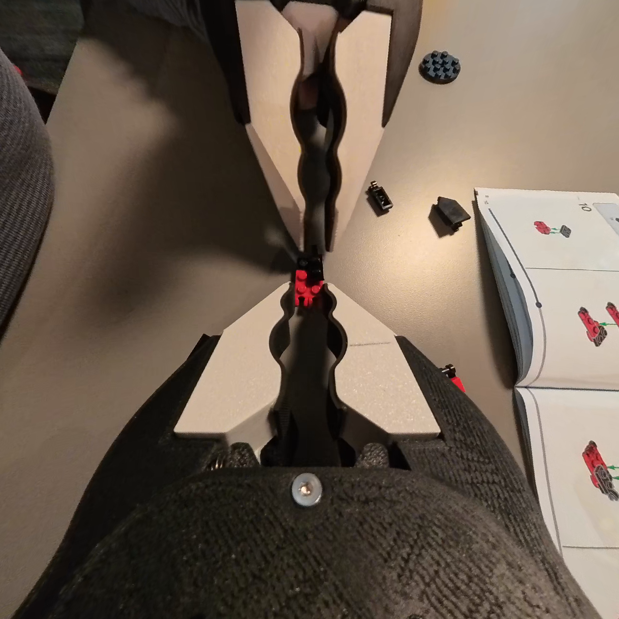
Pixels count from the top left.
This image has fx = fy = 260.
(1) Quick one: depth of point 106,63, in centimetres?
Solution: 20cm
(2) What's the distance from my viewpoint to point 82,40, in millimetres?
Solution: 211mm
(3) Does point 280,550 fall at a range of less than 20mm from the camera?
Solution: no
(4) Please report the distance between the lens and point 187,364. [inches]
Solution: 3in
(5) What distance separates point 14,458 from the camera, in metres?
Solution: 0.12m
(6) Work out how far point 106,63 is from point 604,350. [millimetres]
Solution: 385mm
